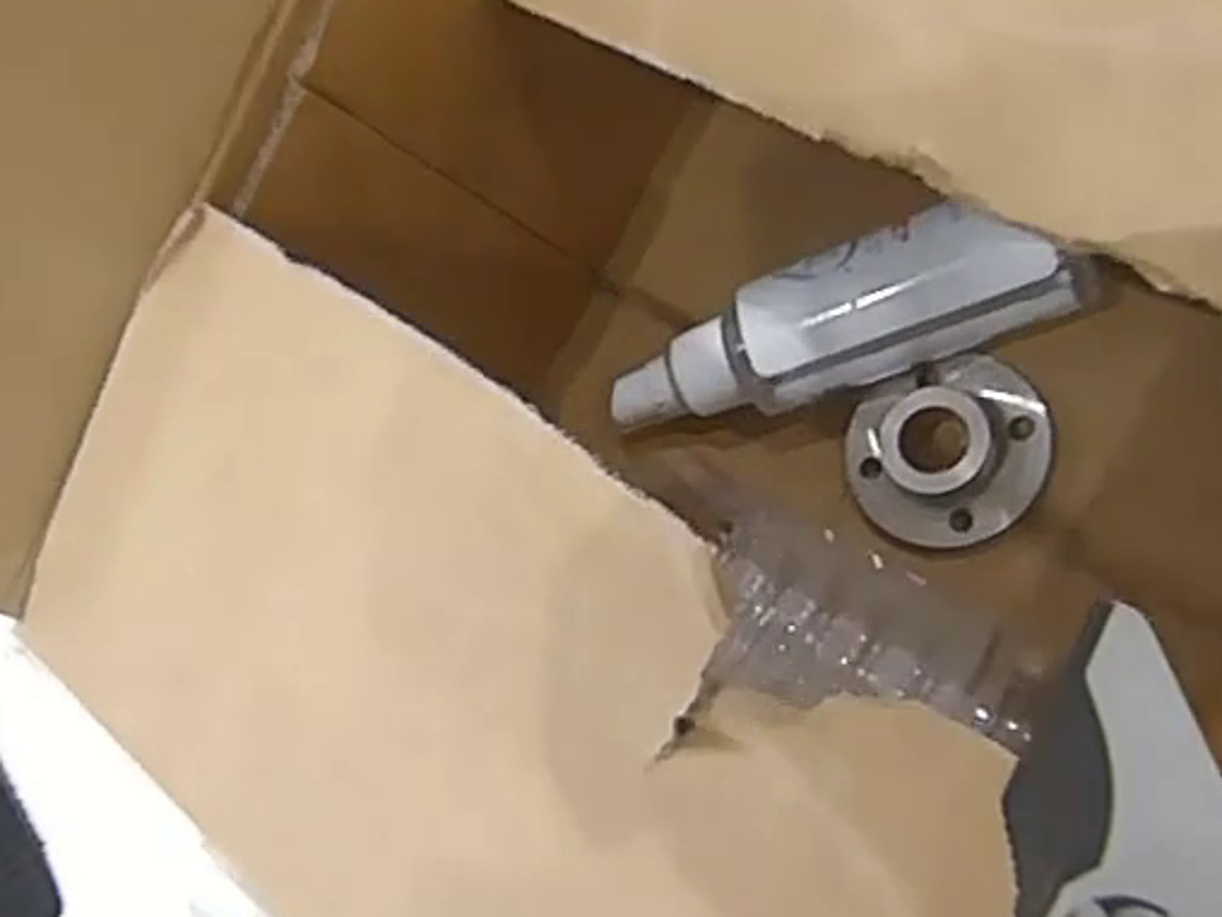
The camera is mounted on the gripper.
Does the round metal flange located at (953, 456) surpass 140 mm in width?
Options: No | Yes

No

